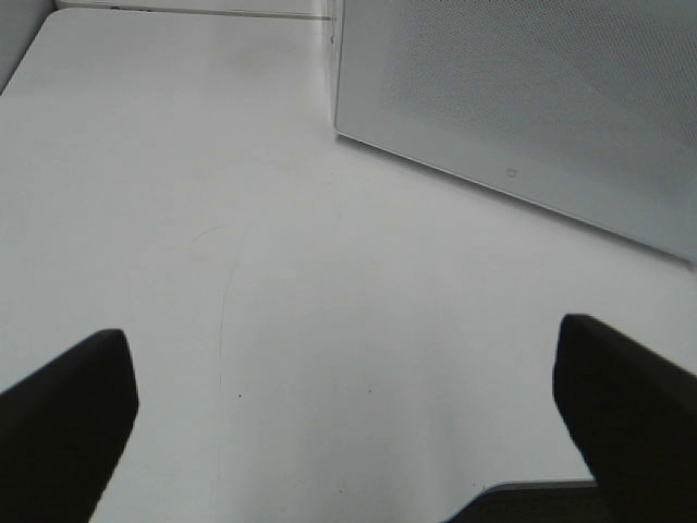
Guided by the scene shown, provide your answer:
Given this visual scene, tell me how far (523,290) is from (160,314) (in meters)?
0.29

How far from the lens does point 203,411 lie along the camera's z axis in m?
0.36

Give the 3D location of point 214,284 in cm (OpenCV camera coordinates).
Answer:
(-10.5, 3.7, 42.7)

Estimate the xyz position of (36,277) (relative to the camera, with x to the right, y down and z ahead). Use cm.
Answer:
(-24.1, 3.1, 42.2)

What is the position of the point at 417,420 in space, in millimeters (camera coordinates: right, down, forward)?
(48, 124, 367)

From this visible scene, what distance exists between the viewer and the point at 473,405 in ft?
1.23

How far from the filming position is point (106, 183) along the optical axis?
1.608ft

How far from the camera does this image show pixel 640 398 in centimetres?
9.2

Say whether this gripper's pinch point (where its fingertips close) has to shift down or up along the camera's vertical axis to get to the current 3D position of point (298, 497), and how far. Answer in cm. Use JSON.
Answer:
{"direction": "down", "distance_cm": 12.7}

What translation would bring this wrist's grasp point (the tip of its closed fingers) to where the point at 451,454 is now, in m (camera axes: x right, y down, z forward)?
(0.069, 0.110, 0.233)

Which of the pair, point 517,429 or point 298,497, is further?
point 517,429

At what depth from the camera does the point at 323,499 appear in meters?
0.33

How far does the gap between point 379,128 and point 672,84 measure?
0.23 meters

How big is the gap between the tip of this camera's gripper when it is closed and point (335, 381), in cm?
26.9

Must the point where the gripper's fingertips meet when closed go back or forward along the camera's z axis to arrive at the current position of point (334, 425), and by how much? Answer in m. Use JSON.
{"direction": "forward", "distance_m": 0.240}

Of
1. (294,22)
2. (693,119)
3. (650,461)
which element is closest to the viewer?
(650,461)

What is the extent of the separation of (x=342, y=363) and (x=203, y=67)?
15.64 inches

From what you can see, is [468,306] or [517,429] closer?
[517,429]

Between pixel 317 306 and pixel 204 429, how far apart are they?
0.12 meters

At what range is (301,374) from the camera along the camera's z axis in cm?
38.3

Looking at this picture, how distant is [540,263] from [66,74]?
1.725 feet

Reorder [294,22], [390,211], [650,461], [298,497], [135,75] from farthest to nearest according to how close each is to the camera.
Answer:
[294,22]
[135,75]
[390,211]
[298,497]
[650,461]

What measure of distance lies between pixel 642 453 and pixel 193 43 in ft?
2.16

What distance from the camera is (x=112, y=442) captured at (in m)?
0.11

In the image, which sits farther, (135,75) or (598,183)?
(135,75)

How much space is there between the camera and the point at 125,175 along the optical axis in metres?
0.50

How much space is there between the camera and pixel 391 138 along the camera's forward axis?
1.636 feet
